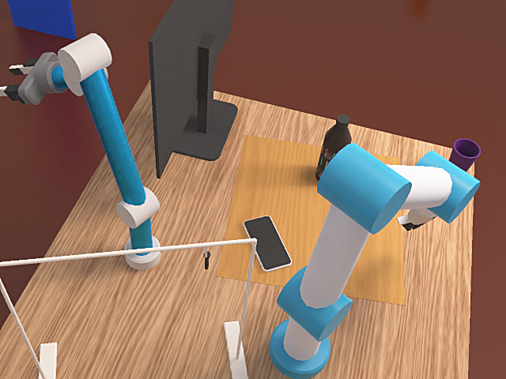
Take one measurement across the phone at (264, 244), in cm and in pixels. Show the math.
Real size ≈ 6.6 cm
Opposite edges: (255, 249), (280, 237)
Apparent size = sqrt((280 - 255)^2 + (249 - 237)^2) = 28 px
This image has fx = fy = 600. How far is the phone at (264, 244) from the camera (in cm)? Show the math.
Distance = focal length * real size / apparent size = 600 * 6.6 / 28 = 141.4 cm
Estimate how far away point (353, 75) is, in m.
3.24
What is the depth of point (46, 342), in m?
1.17
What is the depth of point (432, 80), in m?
3.27
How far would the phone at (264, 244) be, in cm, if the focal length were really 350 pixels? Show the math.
Distance = focal length * real size / apparent size = 350 * 6.6 / 28 = 82.5 cm
